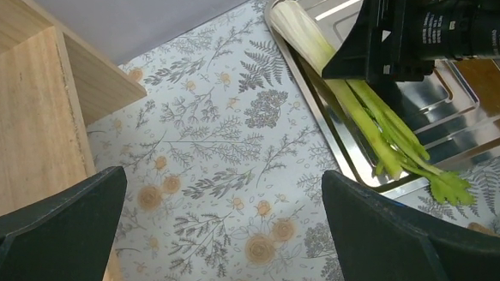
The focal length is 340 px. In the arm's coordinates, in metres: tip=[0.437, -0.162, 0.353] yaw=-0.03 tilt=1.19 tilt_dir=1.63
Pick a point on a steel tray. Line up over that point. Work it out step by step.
Steel tray: at (454, 110)
Spot straight below the gripper: (280, 221)
Offset right in the image ≈ 0.232 m
Offset up in the image ≈ 0.136 m
Image right, in the arm's axes = (cos(yaw), sin(yaw)) = (cos(-0.03), sin(-0.03)) = (1.000, -0.030)
Image up, in the arm's axes = (-sin(yaw), cos(yaw)) = (0.030, 1.000)
Move = offset right · image right + offset up · image up = 0.232 · (1.000, -0.030) + 0.136 · (0.030, 1.000) = (0.236, 0.129) m
Target = tip + move = (0.437, -0.162) + (0.236, 0.129) = (0.673, -0.033) m
Length of the move = √(0.236² + 0.129²) = 0.269 m
Already lined up (within 0.02 m)? 0.269 ≥ 0.02, so no
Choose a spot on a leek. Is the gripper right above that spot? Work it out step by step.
Leek: at (399, 150)
Spot straight below the gripper: (280, 221)
Offset right in the image ≈ 0.155 m
Offset up in the image ≈ 0.084 m
Image right, in the arm's axes = (cos(yaw), sin(yaw)) = (cos(-0.03), sin(-0.03)) = (1.000, -0.030)
Image up, in the arm's axes = (-sin(yaw), cos(yaw)) = (0.030, 1.000)
Move = offset right · image right + offset up · image up = 0.155 · (1.000, -0.030) + 0.084 · (0.030, 1.000) = (0.158, 0.079) m
Target = tip + move = (0.437, -0.162) + (0.158, 0.079) = (0.595, -0.083) m
Length of the move = √(0.158² + 0.079²) = 0.177 m
Lined up (within 0.02 m)? 0.177 ≥ 0.02, so no
